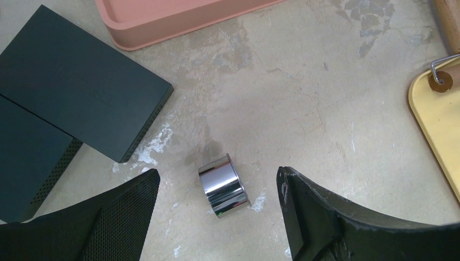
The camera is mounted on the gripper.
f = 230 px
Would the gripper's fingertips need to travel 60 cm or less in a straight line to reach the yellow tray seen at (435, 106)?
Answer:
yes
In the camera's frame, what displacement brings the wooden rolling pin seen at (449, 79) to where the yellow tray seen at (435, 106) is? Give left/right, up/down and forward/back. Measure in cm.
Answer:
1.1 to the left, 3.5 down and 0.9 forward
